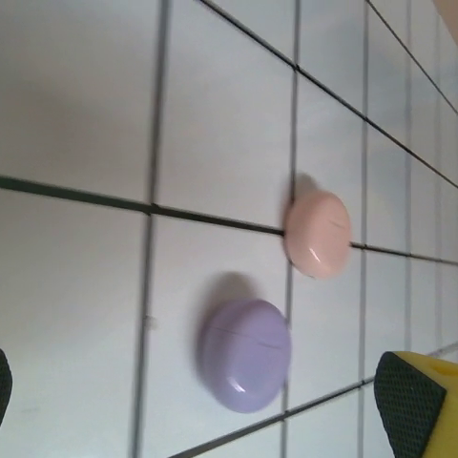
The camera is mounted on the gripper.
After a 5 centimetres push forward along its pointing axis, is the end effector still shy of the round pale pink charging case located at (x=317, y=228)?
[1] No
[2] Yes
2
how far do I still have to push forward to be even with the lilac case located at (x=244, y=357)
[1] 46.0 centimetres
[2] 4.9 centimetres
[3] 21.7 centimetres
[4] 10.3 centimetres
2
Gripper aimed at the lilac case located at (x=244, y=357), within 2.1 centimetres?
[1] Yes
[2] No
2
